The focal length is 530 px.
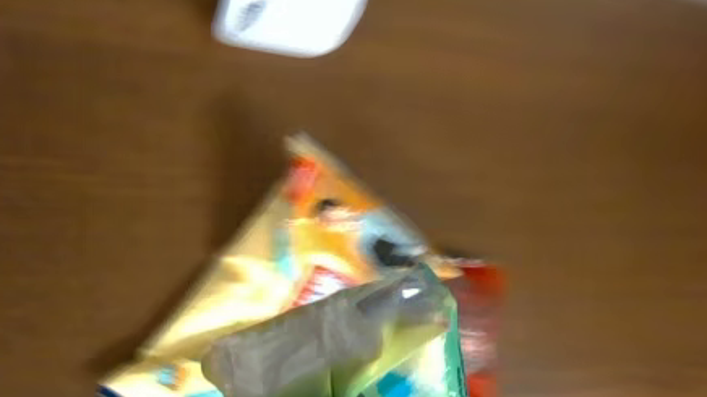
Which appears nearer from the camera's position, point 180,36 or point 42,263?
point 42,263

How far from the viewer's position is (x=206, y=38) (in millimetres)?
397

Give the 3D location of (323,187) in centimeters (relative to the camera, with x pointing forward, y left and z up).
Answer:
(37.2, 2.2, 0.8)

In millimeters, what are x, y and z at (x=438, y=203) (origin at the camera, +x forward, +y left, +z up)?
(461, -72, -5)

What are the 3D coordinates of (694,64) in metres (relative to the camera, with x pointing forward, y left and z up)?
(0.663, -0.404, 0.159)

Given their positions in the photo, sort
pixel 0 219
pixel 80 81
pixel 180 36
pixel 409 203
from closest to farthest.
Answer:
pixel 0 219, pixel 80 81, pixel 180 36, pixel 409 203

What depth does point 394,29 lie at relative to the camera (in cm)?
47.7

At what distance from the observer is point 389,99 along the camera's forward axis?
46.0cm

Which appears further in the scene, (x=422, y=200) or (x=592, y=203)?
(x=592, y=203)

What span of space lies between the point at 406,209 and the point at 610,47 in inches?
12.99

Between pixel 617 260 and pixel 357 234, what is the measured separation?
31.7 cm

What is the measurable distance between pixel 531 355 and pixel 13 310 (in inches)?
16.13

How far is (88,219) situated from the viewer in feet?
1.099

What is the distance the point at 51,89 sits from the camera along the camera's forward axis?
1.120 feet

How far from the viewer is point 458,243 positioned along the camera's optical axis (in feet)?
1.513

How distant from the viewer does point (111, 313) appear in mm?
329

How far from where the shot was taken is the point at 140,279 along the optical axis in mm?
342

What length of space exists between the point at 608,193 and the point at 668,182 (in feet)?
0.320

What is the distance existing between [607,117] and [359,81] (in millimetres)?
291

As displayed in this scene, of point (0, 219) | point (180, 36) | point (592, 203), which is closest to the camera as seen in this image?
point (0, 219)

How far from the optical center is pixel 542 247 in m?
0.502

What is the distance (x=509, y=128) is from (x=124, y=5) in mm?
348

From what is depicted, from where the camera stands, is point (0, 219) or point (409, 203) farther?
point (409, 203)
